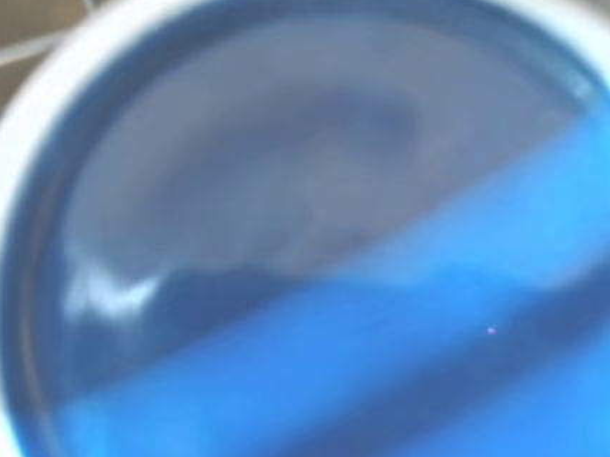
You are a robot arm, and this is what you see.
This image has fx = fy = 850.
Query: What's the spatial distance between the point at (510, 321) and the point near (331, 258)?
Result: 2.1 cm
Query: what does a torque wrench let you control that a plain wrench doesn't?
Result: it lets you control how much torque you put on a fastener.
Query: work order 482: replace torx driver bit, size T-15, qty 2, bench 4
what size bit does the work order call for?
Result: it calls for a T-15 bit.
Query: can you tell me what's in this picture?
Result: it's a blurry close-up of something round with a white rim and a shiny blue and grey inside, with a bit of brownish surface with pale lines in the top left corner.
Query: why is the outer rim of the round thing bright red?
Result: it isn't red, the outer rim is white.
